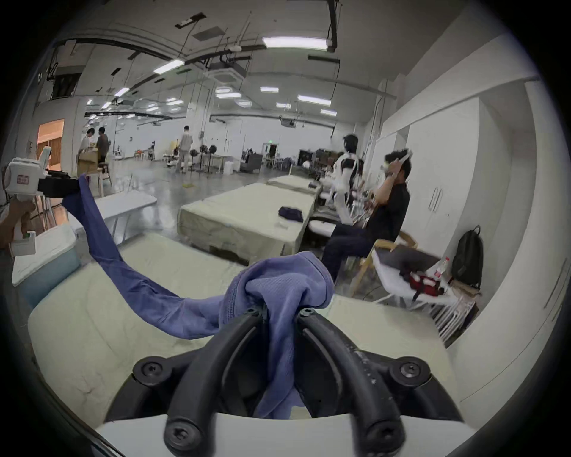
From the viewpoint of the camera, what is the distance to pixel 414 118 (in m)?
1.870

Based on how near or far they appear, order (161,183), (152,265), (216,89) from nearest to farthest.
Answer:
(152,265) < (161,183) < (216,89)

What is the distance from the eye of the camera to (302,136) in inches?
272.77

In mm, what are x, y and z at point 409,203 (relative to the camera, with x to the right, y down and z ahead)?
(1698, -343, 1894)

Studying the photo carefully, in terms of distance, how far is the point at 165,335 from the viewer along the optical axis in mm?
412

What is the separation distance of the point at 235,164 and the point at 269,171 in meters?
1.627

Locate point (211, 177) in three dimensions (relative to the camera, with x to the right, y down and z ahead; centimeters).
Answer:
(-262.0, -182.5, 540.6)

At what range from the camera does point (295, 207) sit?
2.120m

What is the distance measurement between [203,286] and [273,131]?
309.41 inches

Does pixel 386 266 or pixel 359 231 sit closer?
pixel 386 266

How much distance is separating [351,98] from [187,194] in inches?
273.25

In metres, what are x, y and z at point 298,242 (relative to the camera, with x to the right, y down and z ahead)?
(0.109, 0.119, 1.462)

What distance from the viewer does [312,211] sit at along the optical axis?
2.606 m

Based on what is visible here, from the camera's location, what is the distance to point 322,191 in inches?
180.92

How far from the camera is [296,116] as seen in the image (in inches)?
274.71

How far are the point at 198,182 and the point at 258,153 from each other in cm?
380.5

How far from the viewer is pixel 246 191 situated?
2355mm

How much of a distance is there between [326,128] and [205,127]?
565.6cm

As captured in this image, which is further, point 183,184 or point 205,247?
point 183,184

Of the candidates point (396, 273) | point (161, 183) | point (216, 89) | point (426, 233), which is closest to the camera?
point (396, 273)

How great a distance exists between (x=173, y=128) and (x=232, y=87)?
11.686 ft

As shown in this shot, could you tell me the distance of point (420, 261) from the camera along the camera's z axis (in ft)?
2.350

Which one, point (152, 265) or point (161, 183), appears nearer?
point (152, 265)
